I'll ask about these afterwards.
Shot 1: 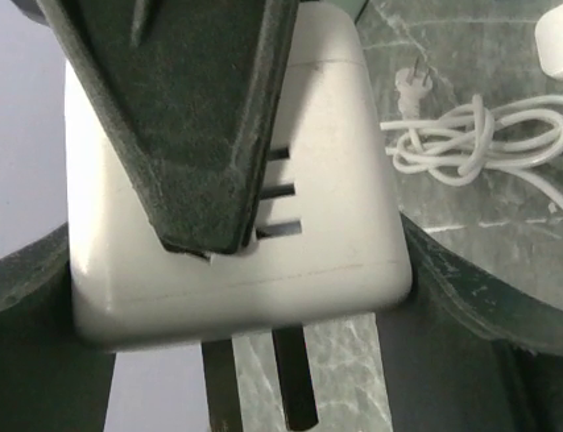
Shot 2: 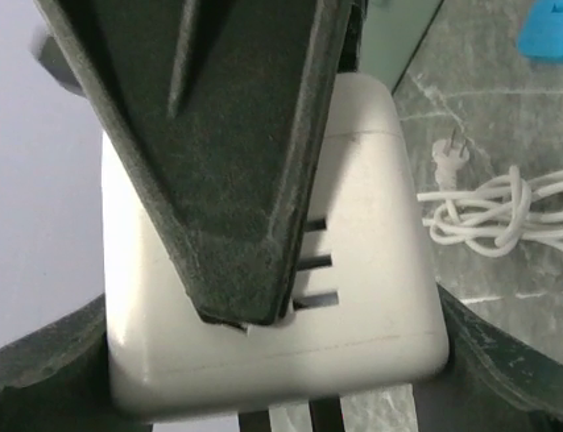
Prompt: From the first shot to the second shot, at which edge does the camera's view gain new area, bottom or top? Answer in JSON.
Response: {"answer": "top"}

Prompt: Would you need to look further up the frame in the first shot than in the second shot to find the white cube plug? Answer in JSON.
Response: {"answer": "yes"}

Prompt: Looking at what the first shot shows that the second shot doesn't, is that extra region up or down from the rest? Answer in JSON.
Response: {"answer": "down"}

